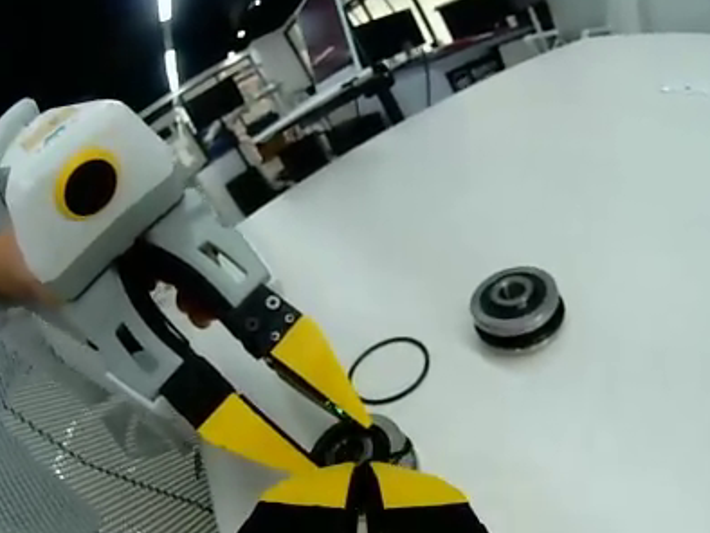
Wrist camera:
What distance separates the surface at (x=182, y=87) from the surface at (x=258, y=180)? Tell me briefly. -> Close to 2.06 metres.
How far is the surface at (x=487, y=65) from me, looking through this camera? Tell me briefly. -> Somewhere near 1.82 metres.
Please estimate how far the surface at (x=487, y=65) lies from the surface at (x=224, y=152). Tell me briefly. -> They're about 2.57 metres apart.
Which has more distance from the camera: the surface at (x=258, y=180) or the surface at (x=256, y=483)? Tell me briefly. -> It's the surface at (x=258, y=180).
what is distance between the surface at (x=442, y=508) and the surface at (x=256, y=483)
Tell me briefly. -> Looks like 0.12 metres.
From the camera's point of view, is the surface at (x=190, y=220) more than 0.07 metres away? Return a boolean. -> True
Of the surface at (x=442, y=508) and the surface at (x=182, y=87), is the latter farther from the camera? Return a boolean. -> True
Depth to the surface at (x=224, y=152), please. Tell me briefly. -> The camera is 3.44 metres from the surface at (x=224, y=152).
